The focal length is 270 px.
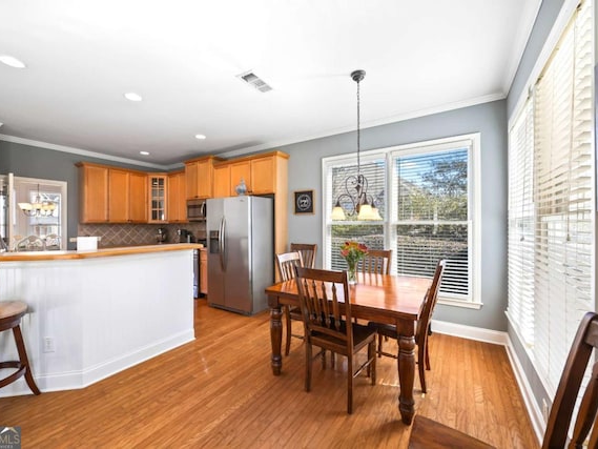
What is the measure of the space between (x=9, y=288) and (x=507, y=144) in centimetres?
462

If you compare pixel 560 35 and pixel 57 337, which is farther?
pixel 57 337

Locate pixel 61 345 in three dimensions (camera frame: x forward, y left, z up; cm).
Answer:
(212, 190, -97)

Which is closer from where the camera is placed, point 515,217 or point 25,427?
point 25,427

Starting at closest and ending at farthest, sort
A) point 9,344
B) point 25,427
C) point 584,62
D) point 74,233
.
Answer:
point 584,62, point 25,427, point 9,344, point 74,233

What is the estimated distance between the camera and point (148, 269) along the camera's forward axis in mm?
2623

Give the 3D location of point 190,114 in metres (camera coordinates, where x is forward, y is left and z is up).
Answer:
(3.35, 1.35, 1.37)

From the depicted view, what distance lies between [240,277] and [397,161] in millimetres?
2702

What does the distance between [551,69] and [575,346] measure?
157 centimetres

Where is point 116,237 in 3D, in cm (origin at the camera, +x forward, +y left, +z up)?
(526, 361, -25)

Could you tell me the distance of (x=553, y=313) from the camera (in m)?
1.55

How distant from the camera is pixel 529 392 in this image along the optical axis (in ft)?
6.37

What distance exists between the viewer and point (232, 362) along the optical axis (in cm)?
257

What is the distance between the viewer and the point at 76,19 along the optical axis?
5.77ft

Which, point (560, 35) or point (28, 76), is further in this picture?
point (28, 76)

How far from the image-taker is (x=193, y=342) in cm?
300

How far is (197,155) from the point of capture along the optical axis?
5.28 m

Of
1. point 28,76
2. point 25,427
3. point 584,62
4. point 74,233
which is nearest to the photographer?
point 584,62

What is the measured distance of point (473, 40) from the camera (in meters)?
2.11

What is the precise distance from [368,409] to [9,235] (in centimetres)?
507

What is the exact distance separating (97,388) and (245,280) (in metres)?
2.08

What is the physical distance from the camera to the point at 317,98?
119 inches

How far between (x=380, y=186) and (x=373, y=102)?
3.49ft
